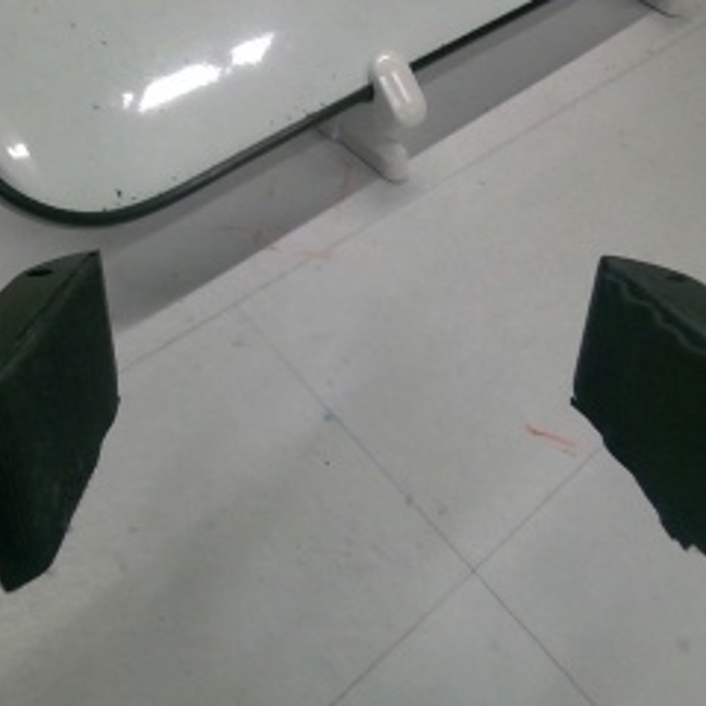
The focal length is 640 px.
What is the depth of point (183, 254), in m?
0.189
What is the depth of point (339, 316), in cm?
18.1
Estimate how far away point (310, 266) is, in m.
0.189
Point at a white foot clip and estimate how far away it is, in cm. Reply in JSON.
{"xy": [372, 125], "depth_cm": 19.7}
